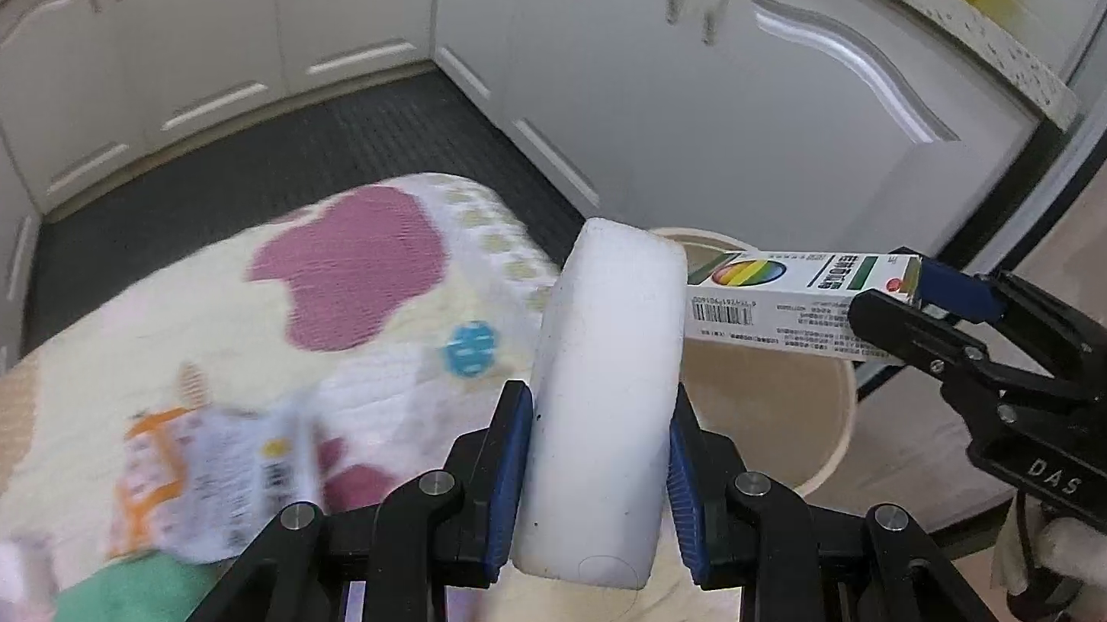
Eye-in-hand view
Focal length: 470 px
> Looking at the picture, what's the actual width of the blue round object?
0.028m
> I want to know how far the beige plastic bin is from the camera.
0.440m
